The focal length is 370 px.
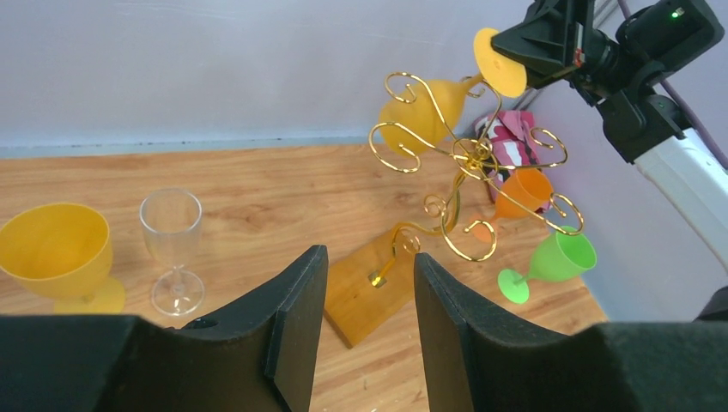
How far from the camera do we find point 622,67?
41.4 cm

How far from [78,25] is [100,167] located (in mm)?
207

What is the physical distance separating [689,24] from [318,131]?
598 millimetres

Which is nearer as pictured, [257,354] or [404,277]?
[257,354]

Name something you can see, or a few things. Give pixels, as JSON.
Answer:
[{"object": "orange glass", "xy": [519, 193]}, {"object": "green glass", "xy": [549, 262]}]

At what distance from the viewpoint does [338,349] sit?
54.7 cm

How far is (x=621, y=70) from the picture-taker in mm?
415

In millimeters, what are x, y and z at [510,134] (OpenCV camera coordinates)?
(349, -188, 922)

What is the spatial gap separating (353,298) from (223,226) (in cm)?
23.5

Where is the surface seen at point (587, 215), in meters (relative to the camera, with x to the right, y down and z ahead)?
(0.515, 0.012, 0.873)

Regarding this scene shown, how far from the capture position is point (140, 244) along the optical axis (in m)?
0.527

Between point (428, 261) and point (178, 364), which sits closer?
point (178, 364)

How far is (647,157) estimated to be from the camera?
40.9cm

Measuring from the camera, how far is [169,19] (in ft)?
1.586

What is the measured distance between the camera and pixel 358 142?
816mm

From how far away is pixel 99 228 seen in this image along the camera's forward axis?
0.381 m

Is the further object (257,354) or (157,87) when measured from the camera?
(157,87)

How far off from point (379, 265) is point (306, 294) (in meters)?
0.533
